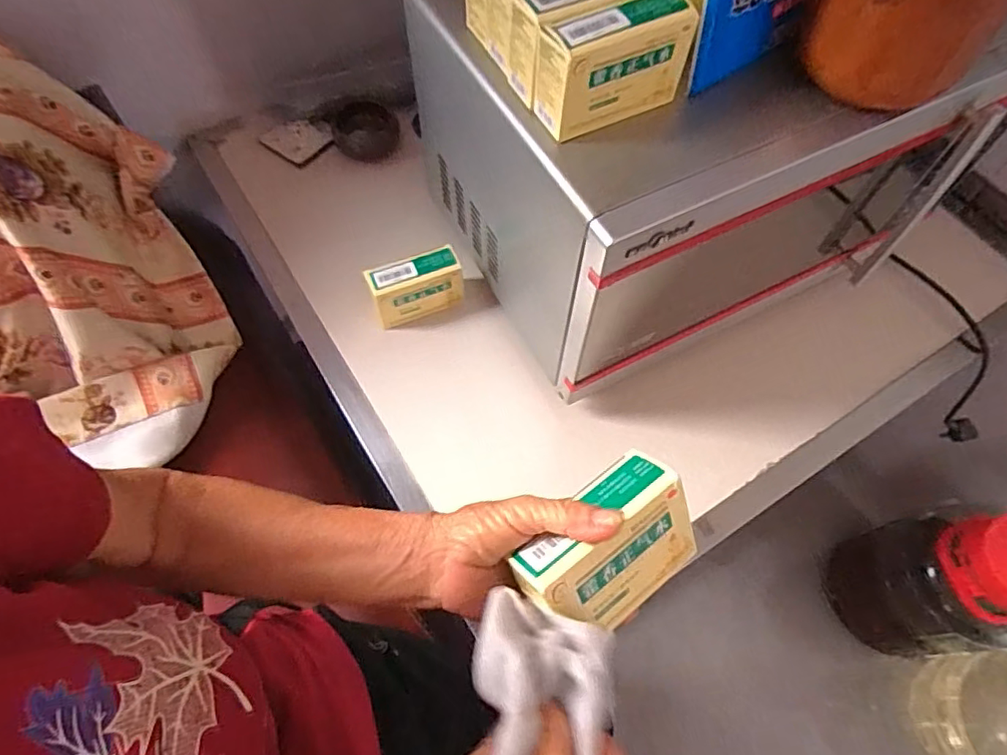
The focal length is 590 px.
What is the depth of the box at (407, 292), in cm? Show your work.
Endpoints: (373, 301), (462, 274)
Actual span ≈ 11.1 cm
Span in the image = √((462 − 373)² + (301 − 274)²) = 93 px
Distance from the camera = focal length × actual span / span in the image = 590 × 11.1 / 93 = 70.4 cm
